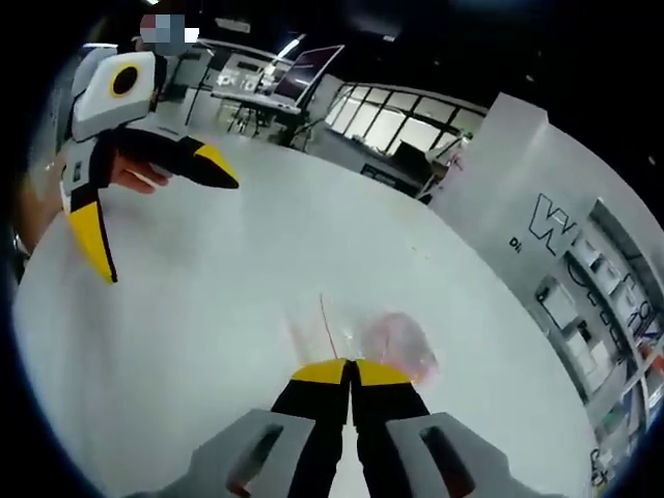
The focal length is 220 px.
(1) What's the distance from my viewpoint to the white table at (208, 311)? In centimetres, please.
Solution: 14.1 cm
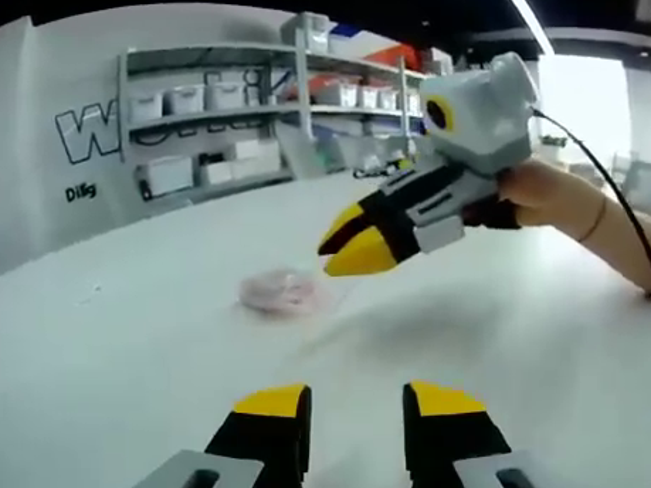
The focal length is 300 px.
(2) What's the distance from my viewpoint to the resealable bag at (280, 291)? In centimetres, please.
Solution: 32.2 cm
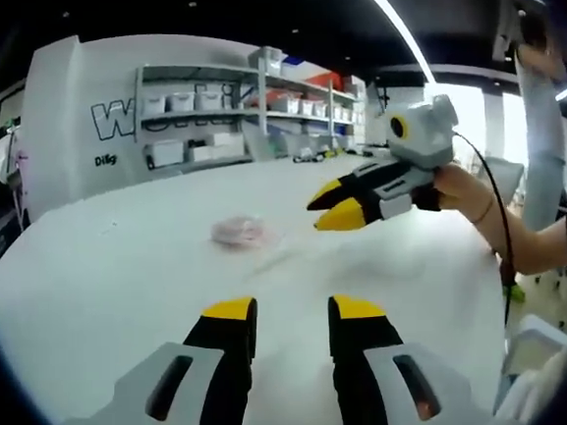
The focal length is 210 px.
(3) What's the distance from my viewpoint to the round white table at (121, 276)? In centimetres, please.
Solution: 21.1 cm
